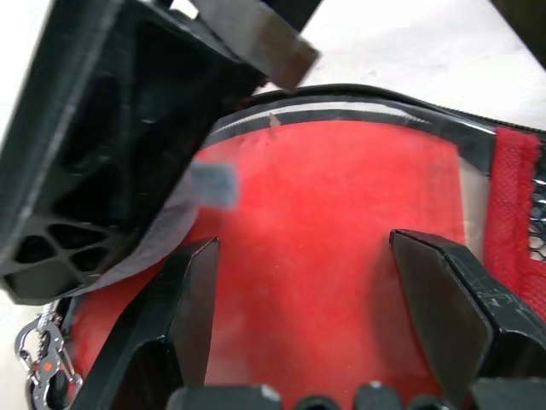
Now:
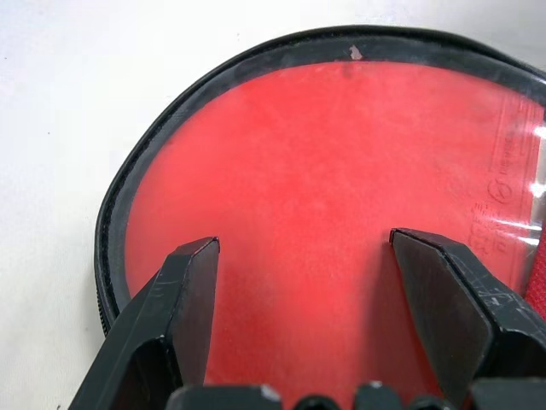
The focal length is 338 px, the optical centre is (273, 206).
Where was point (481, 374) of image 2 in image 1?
on the gripper
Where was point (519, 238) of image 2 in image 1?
hidden
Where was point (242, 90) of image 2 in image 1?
hidden
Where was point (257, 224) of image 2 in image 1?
hidden
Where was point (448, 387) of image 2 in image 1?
on the gripper
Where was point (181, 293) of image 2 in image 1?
on the gripper
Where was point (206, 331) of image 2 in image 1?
on the gripper
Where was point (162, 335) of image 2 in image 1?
on the gripper
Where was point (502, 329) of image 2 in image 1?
on the gripper
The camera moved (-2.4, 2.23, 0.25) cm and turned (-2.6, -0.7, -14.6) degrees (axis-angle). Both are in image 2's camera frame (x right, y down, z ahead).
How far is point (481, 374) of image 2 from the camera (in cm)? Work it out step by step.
Match in image 1: it moves with the camera, so can't triangulate
Estimated depth ≈ 6.3 cm
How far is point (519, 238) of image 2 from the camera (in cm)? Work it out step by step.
Match in image 1: hidden, so can't triangulate
Estimated depth ≈ 10.5 cm
